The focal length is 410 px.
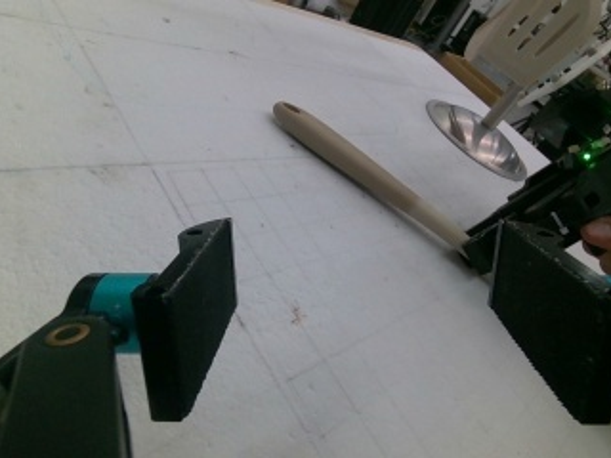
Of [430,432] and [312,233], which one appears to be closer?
[430,432]

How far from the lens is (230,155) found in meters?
0.243

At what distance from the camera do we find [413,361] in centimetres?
19.6

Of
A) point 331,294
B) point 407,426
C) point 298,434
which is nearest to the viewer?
point 298,434

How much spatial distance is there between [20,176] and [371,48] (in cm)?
50.1

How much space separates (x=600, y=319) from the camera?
0.065 metres

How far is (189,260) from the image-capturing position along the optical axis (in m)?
0.082

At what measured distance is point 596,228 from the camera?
0.242 metres

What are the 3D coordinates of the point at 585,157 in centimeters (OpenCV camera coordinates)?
(17.5, -4.5, 24.9)

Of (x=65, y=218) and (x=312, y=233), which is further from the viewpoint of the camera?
(x=312, y=233)

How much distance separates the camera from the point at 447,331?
0.732 ft

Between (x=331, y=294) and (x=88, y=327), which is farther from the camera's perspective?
(x=331, y=294)

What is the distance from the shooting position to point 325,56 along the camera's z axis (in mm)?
447

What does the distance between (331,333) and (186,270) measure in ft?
0.389

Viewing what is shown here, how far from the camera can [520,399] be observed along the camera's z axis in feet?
0.694

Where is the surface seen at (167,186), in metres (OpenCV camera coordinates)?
(-0.067, -0.021, 0.203)

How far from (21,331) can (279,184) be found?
0.487ft

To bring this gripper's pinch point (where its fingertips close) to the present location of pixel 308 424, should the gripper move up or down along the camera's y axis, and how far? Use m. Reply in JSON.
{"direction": "down", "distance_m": 0.065}

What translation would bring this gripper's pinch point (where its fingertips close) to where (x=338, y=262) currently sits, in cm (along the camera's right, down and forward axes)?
(0.3, 1.2, 10.9)

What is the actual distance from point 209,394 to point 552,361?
108mm

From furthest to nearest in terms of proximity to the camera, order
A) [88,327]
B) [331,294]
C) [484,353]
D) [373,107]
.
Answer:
[373,107] → [484,353] → [331,294] → [88,327]

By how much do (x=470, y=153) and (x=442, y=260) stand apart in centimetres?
22.4

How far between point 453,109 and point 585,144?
11.00 inches

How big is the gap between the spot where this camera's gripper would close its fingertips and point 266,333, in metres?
0.076

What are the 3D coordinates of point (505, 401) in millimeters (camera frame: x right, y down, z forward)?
(102, 88, 205)

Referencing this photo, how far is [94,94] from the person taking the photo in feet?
0.738

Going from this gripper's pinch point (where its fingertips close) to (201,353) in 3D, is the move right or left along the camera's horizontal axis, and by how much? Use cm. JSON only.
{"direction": "left", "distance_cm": 3.6}
